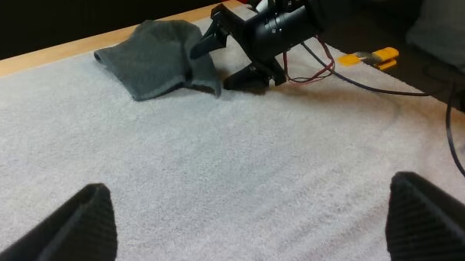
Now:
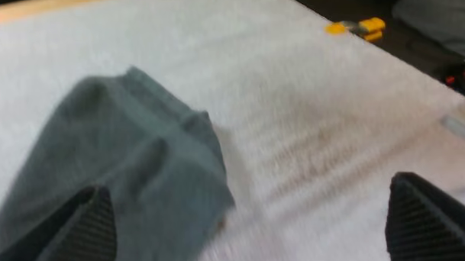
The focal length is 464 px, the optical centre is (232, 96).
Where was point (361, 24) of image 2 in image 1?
[375, 54]
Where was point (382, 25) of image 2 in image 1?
[396, 54]
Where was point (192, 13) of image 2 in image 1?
hidden
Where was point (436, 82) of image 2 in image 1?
[454, 110]
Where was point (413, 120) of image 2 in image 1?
[433, 150]
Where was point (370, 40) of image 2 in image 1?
[385, 70]
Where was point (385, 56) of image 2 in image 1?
[401, 85]
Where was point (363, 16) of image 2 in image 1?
[376, 44]
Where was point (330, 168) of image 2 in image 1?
[352, 203]
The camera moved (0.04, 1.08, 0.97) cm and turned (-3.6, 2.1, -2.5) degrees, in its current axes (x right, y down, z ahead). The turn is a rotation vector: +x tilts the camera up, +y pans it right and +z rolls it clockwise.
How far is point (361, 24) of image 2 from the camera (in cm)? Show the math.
In image 1: (375, 54)
Lens distortion: small
Without the rotation = (375, 54) rotated by (3.6, -2.1, 2.5) degrees = (360, 31)
Disparity in y = 31 - 24 = 7 px, too small to triangulate
Estimated depth ≈ 85.6 cm
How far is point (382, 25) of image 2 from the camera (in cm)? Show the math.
In image 1: (396, 54)
Lens distortion: small
Without the rotation = (396, 54) rotated by (3.6, -2.1, 2.5) degrees = (380, 32)
Disparity in y = 32 - 25 = 7 px, too small to triangulate
Estimated depth ≈ 87.1 cm
